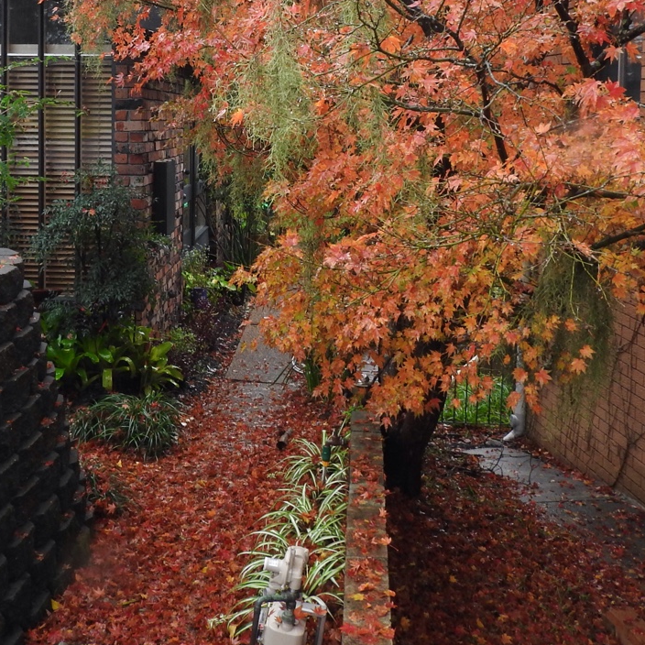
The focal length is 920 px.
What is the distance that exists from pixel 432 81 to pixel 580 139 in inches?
33.0

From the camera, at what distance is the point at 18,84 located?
349 inches

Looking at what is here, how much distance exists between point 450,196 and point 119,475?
11.5 feet

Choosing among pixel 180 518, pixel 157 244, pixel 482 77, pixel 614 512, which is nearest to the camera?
pixel 482 77

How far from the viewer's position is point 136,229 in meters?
8.65

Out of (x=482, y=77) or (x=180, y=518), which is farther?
(x=180, y=518)

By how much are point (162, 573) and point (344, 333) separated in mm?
1902

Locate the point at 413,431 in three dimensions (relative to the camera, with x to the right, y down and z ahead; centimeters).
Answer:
(74, 89, 740)

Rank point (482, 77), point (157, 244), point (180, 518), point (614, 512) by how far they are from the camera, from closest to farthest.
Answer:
1. point (482, 77)
2. point (180, 518)
3. point (614, 512)
4. point (157, 244)

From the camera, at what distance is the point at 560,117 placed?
5.26 meters

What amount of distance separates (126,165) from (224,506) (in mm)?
3943

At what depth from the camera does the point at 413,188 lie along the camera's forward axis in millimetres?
5323

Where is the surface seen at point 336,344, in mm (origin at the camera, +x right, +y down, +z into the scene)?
(90, 142, 5783)

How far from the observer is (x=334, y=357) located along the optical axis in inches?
266

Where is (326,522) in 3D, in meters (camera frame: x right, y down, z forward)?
(0.03, 1.26, 5.75)

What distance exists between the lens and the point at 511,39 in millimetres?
5266

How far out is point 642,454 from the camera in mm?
7987

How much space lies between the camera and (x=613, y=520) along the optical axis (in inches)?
308

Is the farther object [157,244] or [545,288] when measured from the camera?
[157,244]

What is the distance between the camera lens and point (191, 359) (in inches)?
409

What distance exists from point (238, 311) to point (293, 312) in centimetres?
710

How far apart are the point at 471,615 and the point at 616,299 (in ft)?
7.80

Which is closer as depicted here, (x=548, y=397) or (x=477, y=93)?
(x=477, y=93)
